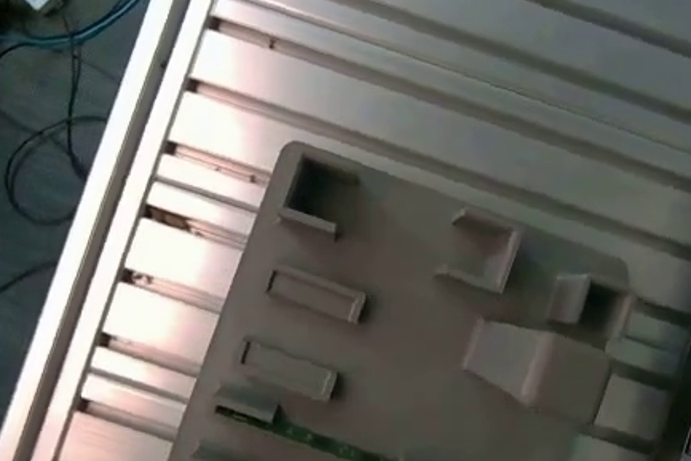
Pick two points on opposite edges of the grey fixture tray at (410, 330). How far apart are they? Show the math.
True size ≈ 21.6 cm
Edges: (226, 306), (575, 434)
Size in pixels = √((575 - 226)² + (434 - 306)²) = 372 px
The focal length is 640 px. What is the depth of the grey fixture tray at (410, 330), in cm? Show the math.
Depth = focal length · true size / size in pixels = 640 · 21.6 / 372 = 37.2 cm
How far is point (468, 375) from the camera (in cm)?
36.6
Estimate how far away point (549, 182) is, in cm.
37.7
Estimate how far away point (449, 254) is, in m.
0.368
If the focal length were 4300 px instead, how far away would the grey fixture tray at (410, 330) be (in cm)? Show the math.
Depth = focal length · true size / size in pixels = 4300 · 21.6 / 372 = 249.7 cm
